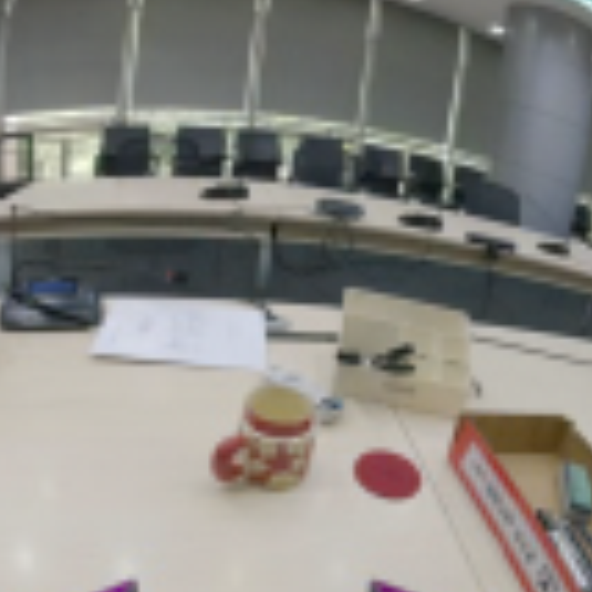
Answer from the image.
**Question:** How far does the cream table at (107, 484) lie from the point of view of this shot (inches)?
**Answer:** About 19.2 in.

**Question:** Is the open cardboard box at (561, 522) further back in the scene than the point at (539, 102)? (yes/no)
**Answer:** no

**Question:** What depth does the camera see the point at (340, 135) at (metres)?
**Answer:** The camera is 5.565 m from the point at (340, 135).

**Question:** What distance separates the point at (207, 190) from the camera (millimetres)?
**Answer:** Looks like 2108 mm.

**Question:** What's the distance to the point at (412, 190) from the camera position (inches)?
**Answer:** The point at (412, 190) sits about 229.9 in away.

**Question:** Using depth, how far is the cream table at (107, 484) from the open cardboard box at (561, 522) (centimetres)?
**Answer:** Just about 57.3 cm.

